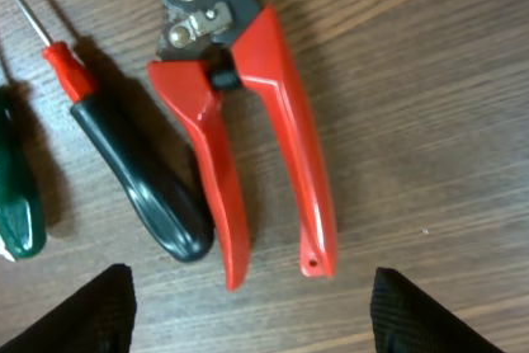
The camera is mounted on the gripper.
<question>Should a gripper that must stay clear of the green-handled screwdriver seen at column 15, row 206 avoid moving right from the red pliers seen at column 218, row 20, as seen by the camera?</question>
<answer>No</answer>
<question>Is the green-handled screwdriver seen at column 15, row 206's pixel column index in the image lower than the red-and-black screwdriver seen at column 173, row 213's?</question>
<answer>Yes</answer>
